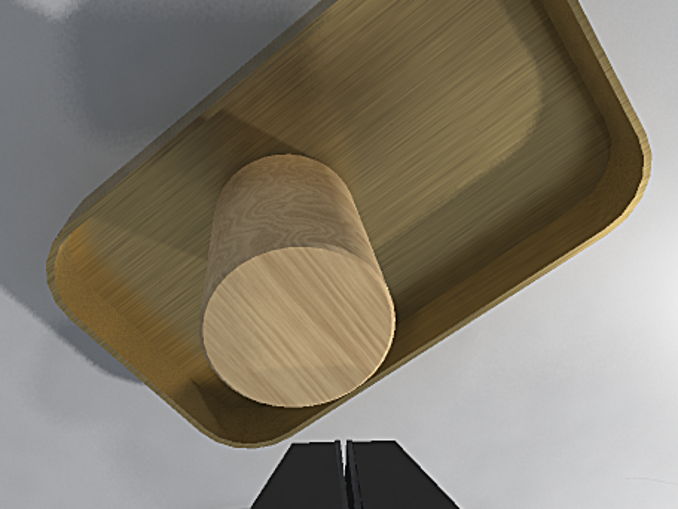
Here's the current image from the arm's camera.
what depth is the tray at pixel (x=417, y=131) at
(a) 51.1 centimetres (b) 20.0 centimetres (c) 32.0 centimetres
(b) 20.0 centimetres
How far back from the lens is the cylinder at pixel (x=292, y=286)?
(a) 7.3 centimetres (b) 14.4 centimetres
(b) 14.4 centimetres
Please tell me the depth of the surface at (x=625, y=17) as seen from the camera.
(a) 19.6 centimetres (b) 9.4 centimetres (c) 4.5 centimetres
(a) 19.6 centimetres
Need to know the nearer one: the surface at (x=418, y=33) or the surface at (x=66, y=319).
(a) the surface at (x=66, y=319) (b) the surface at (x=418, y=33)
(b) the surface at (x=418, y=33)
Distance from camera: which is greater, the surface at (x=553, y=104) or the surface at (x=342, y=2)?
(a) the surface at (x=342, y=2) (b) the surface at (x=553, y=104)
(b) the surface at (x=553, y=104)
